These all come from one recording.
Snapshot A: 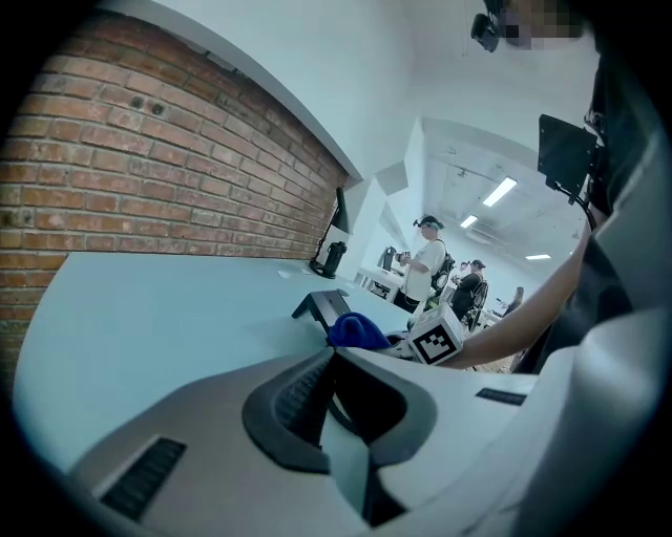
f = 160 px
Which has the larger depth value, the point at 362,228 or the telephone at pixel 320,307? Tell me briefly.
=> I'd go with the point at 362,228.
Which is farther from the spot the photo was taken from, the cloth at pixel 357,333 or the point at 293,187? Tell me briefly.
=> The more distant is the point at 293,187.
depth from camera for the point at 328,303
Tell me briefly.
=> It's 397 millimetres away.
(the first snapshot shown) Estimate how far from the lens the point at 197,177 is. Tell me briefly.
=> I'd estimate 392 millimetres.
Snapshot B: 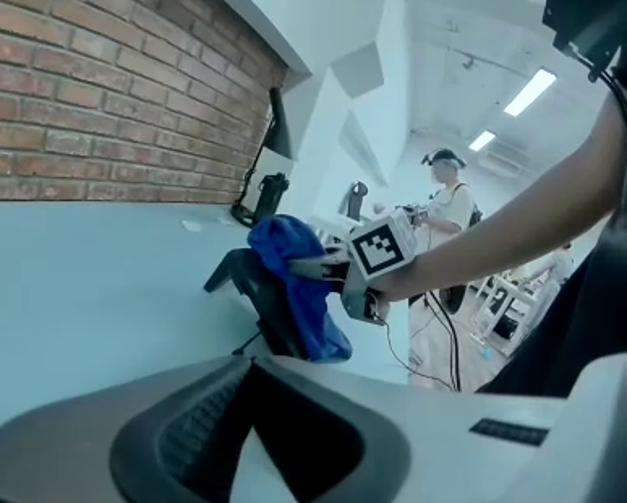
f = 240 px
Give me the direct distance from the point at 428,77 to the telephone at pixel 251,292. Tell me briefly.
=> Estimated: 4607 millimetres.
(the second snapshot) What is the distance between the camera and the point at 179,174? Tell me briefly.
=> That's 703 millimetres.
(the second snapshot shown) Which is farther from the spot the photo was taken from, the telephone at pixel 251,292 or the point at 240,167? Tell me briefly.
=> The point at 240,167 is more distant.
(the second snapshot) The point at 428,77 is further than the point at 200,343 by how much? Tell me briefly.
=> Estimated 3087 millimetres.
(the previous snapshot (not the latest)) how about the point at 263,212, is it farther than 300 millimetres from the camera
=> yes
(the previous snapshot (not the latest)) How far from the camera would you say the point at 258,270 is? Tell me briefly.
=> 624 millimetres, roughly.
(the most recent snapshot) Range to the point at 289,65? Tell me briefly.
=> I'd estimate 875 millimetres.
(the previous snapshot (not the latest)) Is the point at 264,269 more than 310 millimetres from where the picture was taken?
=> yes
